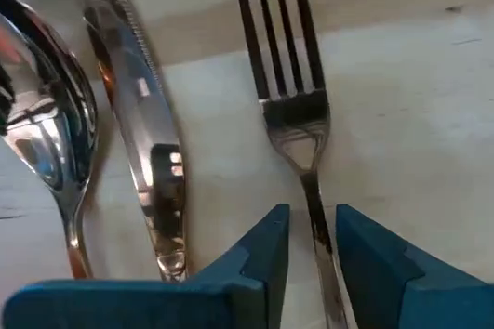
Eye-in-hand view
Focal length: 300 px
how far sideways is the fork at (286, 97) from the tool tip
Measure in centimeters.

Left by 0.9 cm

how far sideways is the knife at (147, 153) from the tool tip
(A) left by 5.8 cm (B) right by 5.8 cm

(A) left by 5.8 cm

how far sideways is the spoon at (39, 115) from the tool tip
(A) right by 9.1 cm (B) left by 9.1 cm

(B) left by 9.1 cm

